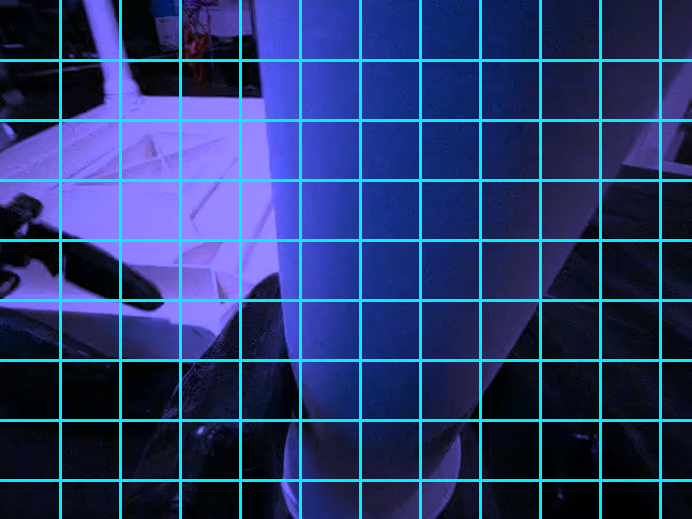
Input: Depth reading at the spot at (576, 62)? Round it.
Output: ~4 centimetres
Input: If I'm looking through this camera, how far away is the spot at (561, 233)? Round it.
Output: ~5 centimetres
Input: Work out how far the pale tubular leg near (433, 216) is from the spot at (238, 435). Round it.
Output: ~4 centimetres
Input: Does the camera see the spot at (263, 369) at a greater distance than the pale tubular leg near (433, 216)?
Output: yes
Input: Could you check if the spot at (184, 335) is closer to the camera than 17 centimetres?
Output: no
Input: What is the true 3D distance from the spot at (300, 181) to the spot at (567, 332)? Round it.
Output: ~34 centimetres
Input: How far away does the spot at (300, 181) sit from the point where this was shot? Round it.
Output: ~5 centimetres
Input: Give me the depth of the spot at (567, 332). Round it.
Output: ~33 centimetres
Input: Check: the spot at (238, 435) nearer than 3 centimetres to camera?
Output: no
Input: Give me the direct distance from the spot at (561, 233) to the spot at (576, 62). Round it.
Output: ~2 centimetres
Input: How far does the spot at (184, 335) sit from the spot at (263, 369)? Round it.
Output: ~24 centimetres
